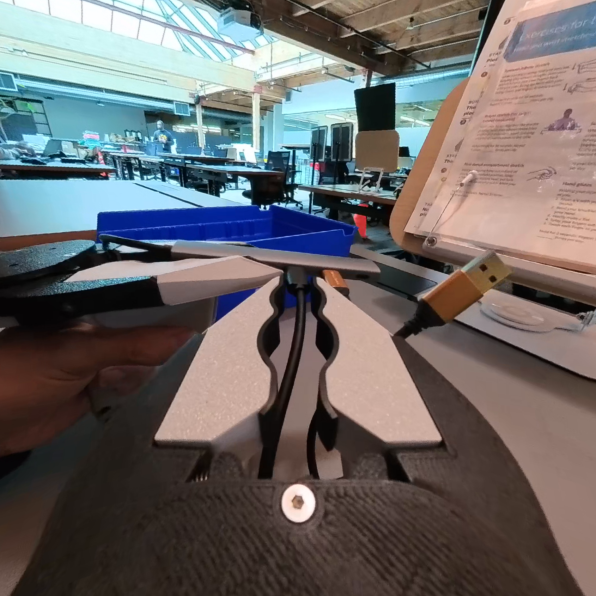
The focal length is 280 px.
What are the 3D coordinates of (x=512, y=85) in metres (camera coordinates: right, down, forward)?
(0.243, -0.240, 0.329)

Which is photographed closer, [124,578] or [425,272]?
[124,578]

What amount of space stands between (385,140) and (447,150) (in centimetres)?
166.0

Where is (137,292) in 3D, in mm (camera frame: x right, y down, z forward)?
(-74, -2, 130)

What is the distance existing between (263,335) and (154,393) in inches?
1.42

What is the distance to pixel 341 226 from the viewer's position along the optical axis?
1.360 feet

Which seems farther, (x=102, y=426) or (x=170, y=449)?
(x=102, y=426)

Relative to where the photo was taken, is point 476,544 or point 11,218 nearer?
point 476,544

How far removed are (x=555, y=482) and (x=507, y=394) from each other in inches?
3.34

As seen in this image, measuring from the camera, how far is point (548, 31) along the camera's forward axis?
0.320 m

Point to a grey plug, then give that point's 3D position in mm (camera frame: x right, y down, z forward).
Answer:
(295, 274), at (-2, -13, 154)

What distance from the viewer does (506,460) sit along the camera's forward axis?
0.059 meters

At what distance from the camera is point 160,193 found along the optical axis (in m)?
1.185

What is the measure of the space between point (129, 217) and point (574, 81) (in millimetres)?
537

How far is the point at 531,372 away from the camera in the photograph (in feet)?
0.961

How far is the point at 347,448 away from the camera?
2.79 inches

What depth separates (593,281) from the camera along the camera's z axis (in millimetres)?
240

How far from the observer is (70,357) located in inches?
5.48

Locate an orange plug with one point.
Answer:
(333, 279)
